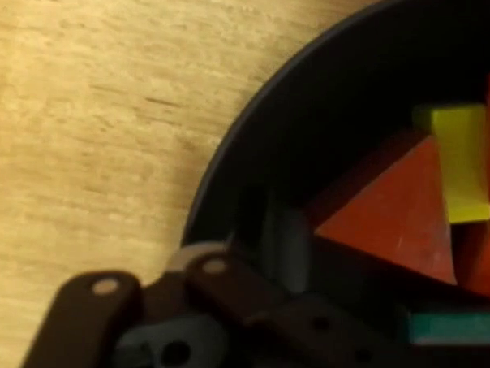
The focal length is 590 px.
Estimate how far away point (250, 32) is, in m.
0.207
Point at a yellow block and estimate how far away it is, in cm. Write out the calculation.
Position in the image: (456, 123)
Endpoints: (448, 105), (455, 223)
Span in the image = sqrt((455 - 448)^2 + (223 - 105)^2) = 118 px
Physical span ≈ 3.8 cm
Distance from the camera = focal length * physical span / span in the image = 590 * 3.8 / 118 = 19.0 cm
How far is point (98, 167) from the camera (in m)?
0.205
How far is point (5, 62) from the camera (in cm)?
19.8
